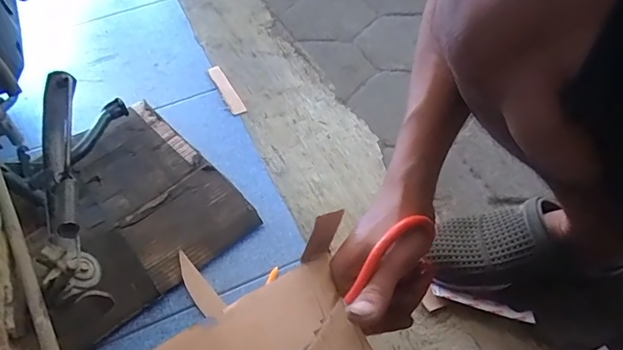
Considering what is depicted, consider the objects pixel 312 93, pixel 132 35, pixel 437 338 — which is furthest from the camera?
pixel 132 35

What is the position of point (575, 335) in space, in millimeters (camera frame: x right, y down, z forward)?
(310, 188, 523)

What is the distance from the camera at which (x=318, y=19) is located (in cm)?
101.7

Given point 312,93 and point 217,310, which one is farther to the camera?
point 312,93

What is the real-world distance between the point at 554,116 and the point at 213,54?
730mm

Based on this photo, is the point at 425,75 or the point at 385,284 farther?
the point at 425,75

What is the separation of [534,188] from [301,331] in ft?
1.550

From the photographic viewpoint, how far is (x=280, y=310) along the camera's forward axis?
0.348m

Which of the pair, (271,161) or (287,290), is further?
(271,161)

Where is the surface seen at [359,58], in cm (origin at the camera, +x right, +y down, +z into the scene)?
(9.7, -23.7, 90.4)

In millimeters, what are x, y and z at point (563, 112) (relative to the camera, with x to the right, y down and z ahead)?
(164, -41, 290)

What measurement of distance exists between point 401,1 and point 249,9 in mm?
356

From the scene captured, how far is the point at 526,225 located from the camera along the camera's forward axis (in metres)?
0.538

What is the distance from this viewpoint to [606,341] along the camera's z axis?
51.3cm

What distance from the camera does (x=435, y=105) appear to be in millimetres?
383

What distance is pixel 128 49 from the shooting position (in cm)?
94.5

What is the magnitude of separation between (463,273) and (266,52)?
600mm

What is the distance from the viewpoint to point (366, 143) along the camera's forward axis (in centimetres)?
72.9

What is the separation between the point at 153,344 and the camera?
20.16 inches

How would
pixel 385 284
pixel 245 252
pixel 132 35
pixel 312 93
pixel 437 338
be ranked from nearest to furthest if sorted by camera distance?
pixel 385 284 → pixel 437 338 → pixel 245 252 → pixel 312 93 → pixel 132 35

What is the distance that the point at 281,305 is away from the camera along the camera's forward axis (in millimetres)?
351

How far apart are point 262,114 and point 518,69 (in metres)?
0.534
